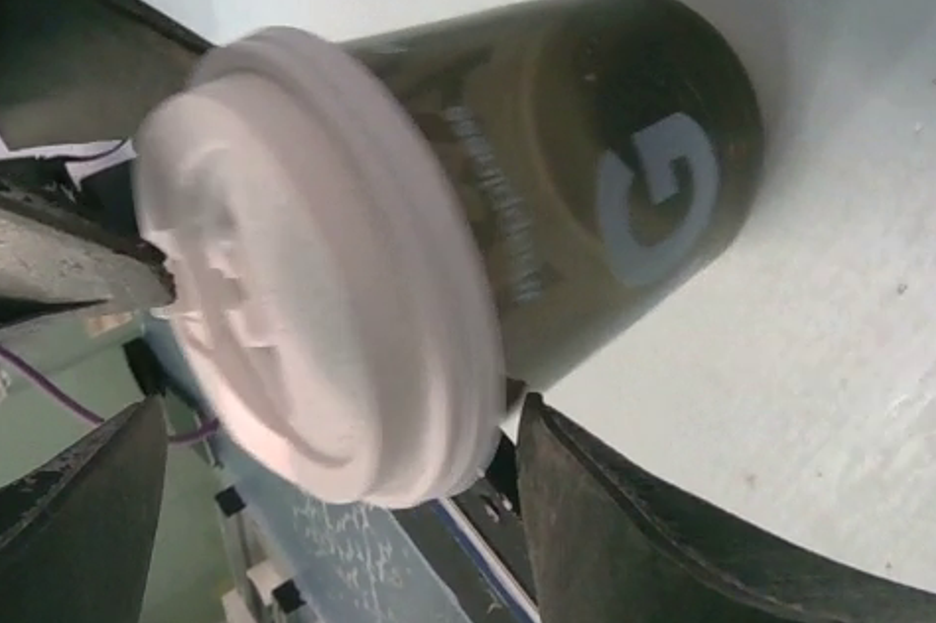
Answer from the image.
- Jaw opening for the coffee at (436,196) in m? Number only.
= 0.075
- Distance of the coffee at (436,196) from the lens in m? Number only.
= 0.123
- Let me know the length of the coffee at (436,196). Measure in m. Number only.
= 0.112
